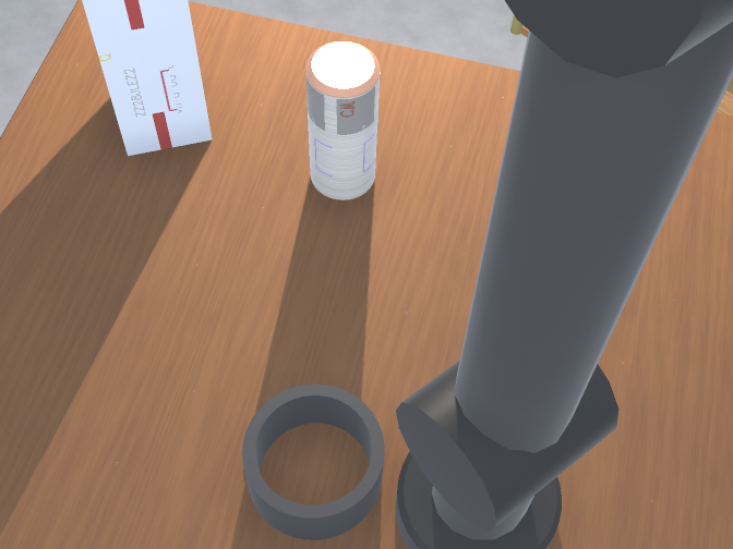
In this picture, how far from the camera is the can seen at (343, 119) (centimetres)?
Roughly 73.6 cm.

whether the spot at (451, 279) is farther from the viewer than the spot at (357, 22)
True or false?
False.

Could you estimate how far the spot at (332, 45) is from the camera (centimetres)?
Roughly 73.5 cm.

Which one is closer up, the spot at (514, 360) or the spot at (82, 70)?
The spot at (514, 360).

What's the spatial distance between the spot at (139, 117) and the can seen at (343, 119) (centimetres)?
Roughly 17.8 cm.

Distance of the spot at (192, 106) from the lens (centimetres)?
Roughly 81.5 cm.

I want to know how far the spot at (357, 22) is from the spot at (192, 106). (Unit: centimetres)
Roughly 120.9 cm.

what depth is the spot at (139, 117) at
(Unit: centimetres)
Roughly 81.0 cm.

